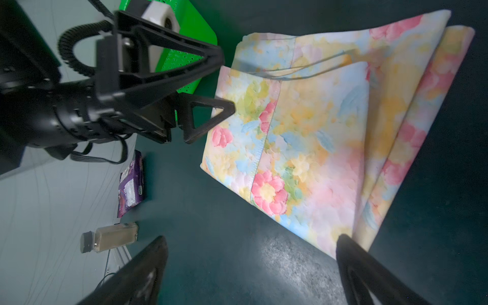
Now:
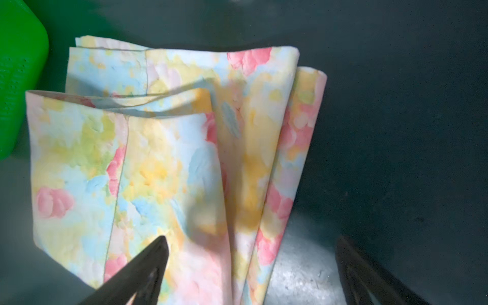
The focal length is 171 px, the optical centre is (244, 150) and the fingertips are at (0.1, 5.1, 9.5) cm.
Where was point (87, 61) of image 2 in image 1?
[251, 49]
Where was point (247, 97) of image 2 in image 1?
[389, 57]
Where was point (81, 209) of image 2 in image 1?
[237, 143]
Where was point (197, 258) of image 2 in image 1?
[337, 169]
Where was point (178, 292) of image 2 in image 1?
[311, 197]
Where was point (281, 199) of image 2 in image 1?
[416, 131]
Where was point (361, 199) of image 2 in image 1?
out of view
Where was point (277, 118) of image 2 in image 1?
[423, 65]
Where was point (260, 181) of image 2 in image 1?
[397, 116]
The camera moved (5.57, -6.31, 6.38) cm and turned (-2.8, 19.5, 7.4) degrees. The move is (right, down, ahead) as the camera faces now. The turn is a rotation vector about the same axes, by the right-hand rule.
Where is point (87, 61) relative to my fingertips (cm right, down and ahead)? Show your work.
Same point in image 1: (251, 49)
Lens distortion: small
Corrected for the turn = (251, 49) rotated by (2.8, -19.5, -7.4) degrees = (175, 35)
Disparity in x = 175 - 87 = 88 px
Pixels from centre = 175 - 244 = -69 px
Depth = (focal length × move right - pixels from centre × move ahead) / disparity = (171 × 5.57 - (-69) × 6.38) / 88 = (952.47 - (-440.22)) / 88 = 1392.69 / 88 = 15.8 cm
Right of the camera ≈ -14.6 cm
Down from the camera ≈ -7.7 cm
Offset = (right, down, depth) - fingertips = (-14.6, -7.7, 15.8) - (0.1, 5.1, 9.5) = (-14.7, -12.8, 6.3) cm
Between the fingers? no
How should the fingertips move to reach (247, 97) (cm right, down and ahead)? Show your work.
Same point in image 1: (389, 57)
Lens distortion: small
Corrected for the turn = (389, 57) rotated by (2.8, -19.5, -7.4) degrees = (301, 52)
Disparity in x = 301 - 247 = 54 px
Pixels from centre = 301 - 244 = 57 px
Depth = (focal length × move right - pixels from centre × move ahead) / disparity = (171 × 5.57 - 57 × 6.38) / 54 = (952.47 - 363.66) / 54 = 588.81 / 54 = 10.9 cm
Right of the camera ≈ 0.1 cm
Down from the camera ≈ -3.2 cm
Offset = (right, down, depth) - fingertips = (0.1, -3.2, 10.9) - (0.1, 5.1, 9.5) = (0.0, -8.3, 1.4) cm
Between the fingers? no
